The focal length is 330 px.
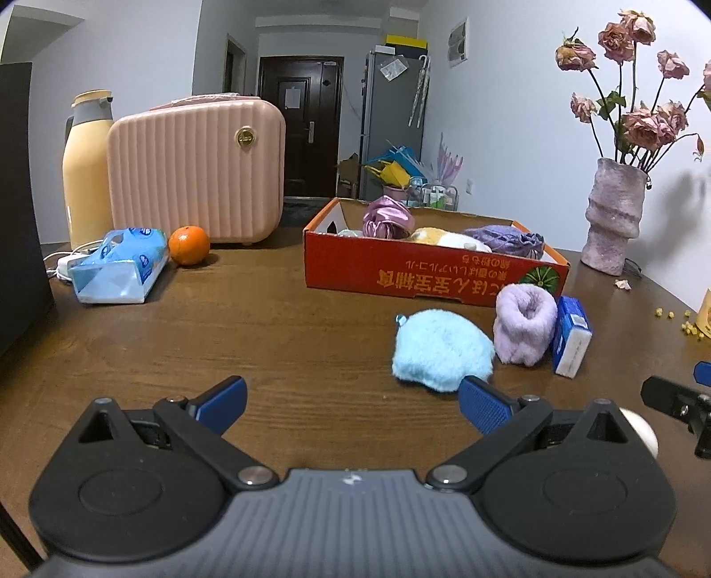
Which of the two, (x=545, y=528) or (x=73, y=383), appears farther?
(x=73, y=383)

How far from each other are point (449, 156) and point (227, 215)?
206.6cm

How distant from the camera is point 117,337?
272mm

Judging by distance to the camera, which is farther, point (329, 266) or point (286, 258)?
point (286, 258)

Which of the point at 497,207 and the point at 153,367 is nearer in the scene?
the point at 153,367

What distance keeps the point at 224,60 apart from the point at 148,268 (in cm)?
340.9

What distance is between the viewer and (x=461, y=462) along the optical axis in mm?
64

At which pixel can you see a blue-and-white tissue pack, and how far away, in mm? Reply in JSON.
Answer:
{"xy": [571, 335], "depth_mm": 249}

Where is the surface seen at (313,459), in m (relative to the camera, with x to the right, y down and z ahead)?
(-0.025, 0.100, 0.188)

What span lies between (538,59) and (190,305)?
4.992 feet

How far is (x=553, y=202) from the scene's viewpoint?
3.449ft

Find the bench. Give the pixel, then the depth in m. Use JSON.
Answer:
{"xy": [267, 319], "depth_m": 0.328}

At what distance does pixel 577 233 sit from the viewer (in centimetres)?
92.5

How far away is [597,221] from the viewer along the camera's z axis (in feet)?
1.778

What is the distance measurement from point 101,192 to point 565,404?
0.723 m

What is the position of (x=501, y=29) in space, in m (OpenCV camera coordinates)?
(0.771, -1.393, 1.173)

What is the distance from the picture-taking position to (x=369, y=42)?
11.865 ft

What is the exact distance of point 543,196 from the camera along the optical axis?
1112 mm

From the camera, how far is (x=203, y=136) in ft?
1.362
